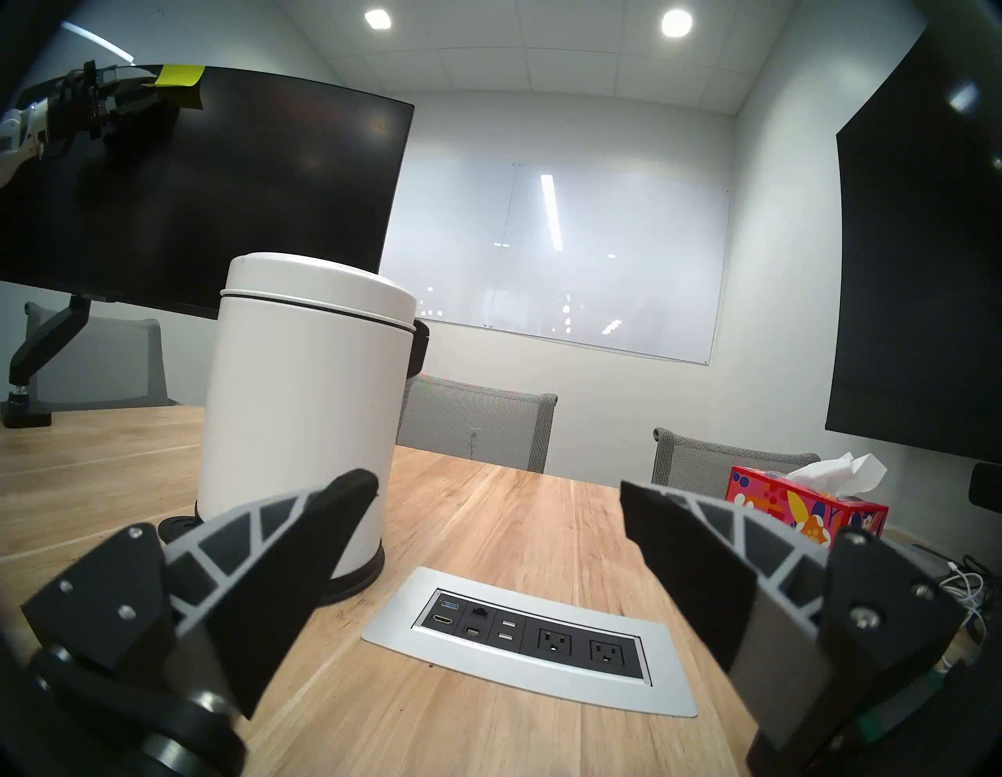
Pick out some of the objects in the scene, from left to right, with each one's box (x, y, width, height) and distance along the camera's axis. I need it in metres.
black monitor: [0, 67, 414, 250], 0.435 m
yellow sticky note: [152, 64, 53, 23], 0.373 m
white trash can: [196, 253, 232, 351], 0.265 m
whiteboard: [381, 155, 348, 208], 2.473 m
gray mesh chair: [397, 374, 160, 99], 0.996 m
gray mesh chair: [652, 428, 168, 71], 0.868 m
red tissue box: [726, 466, 162, 81], 0.448 m

